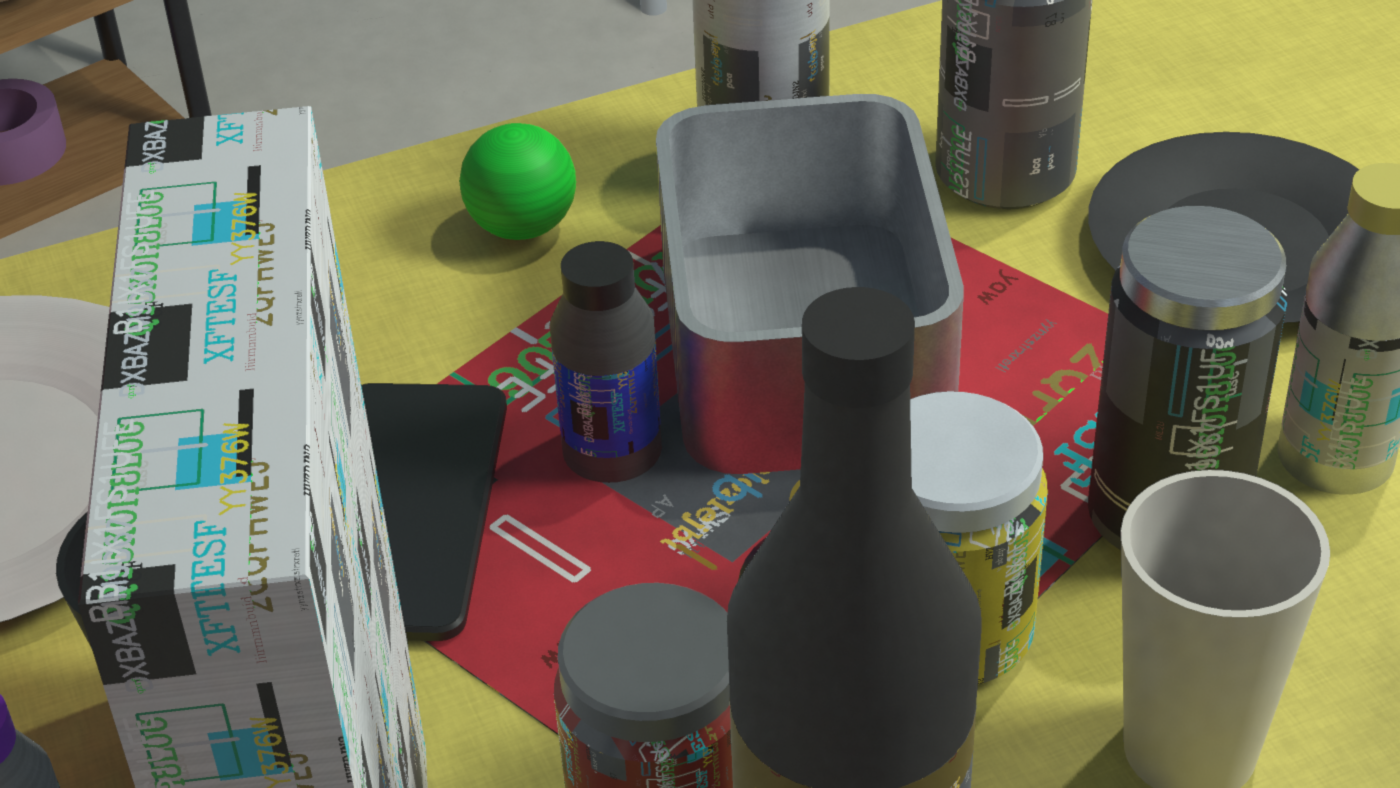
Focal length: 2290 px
How far is the ball @ (517, 181) beyond the box @ (240, 480) as seen from the camera?
Answer: Roughly 52 centimeters.
i need the depth for the bottle @ (605, 366)
Answer: Roughly 95 centimeters.
Estimate how far from the lens the jar @ (1185, 355) is.
Answer: Roughly 87 centimeters.
How far does pixel (1002, 145) lie from the point of view of this shot?
Answer: Roughly 110 centimeters.
